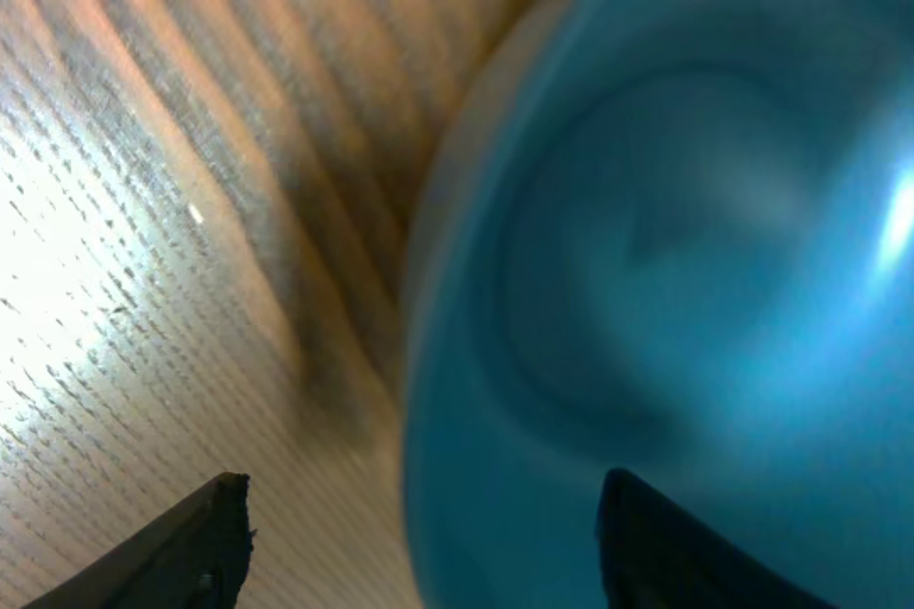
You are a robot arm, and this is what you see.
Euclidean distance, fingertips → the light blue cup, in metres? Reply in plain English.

The light blue cup is 0.088m away.

